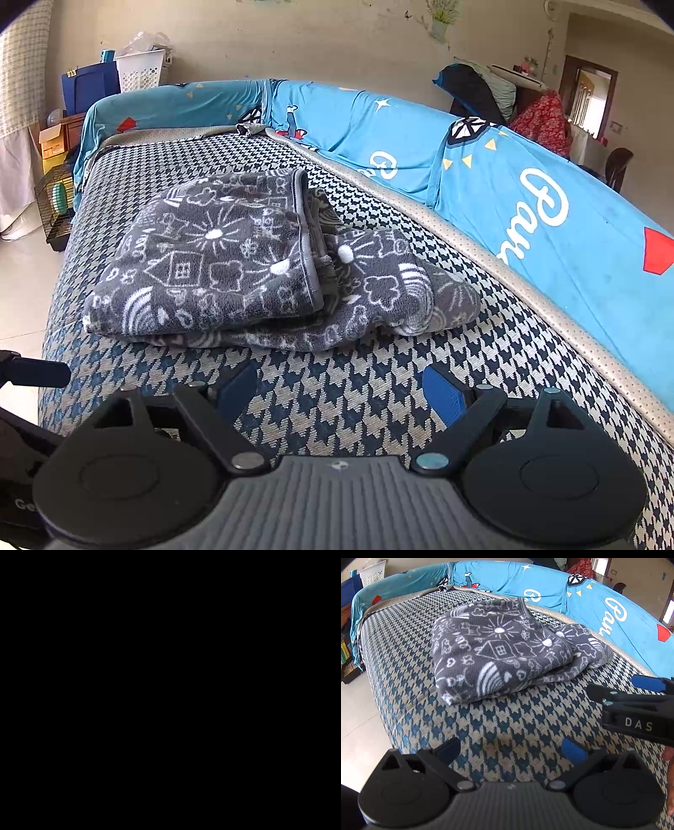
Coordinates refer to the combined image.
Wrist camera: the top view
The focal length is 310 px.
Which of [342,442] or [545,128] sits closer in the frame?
[342,442]

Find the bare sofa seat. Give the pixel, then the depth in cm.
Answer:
(359,402), 22.2 cm

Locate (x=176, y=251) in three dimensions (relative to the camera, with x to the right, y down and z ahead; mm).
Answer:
(-136, -36, 237)

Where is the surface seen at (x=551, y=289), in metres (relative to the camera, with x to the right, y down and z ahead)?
(0.266, -0.005, 0.330)

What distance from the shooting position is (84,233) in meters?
0.353

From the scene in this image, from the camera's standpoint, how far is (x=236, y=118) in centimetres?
82.5

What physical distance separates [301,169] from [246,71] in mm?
1559

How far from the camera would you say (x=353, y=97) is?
0.589 meters

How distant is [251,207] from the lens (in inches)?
11.07

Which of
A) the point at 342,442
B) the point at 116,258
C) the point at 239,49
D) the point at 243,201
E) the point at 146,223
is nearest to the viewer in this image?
the point at 342,442

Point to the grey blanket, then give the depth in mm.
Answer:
(253, 271), 245 mm

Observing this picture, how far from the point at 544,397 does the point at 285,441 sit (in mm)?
165

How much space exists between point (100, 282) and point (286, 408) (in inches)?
7.44

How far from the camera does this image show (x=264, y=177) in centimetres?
32.1

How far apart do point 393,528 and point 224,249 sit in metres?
0.252

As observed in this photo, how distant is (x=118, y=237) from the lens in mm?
349

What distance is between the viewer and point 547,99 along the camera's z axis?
1204 mm

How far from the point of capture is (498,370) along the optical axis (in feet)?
0.818

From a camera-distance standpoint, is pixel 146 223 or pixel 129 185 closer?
pixel 146 223
